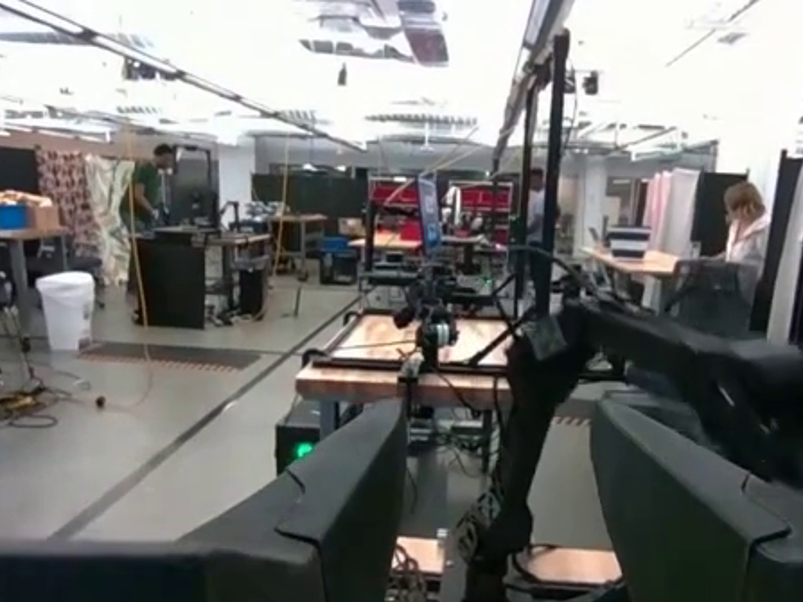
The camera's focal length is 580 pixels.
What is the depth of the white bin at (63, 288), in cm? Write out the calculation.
Physical span ~ 66.0 cm
Edge pixels: (65, 272), (65, 349)
Span in the image = 349 - 272 = 77 px
Depth = focal length * physical span / span in the image = 580 * 66.0 / 77 = 497.1 cm
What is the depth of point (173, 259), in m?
5.47
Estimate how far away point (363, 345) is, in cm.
217.3
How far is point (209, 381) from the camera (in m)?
4.38
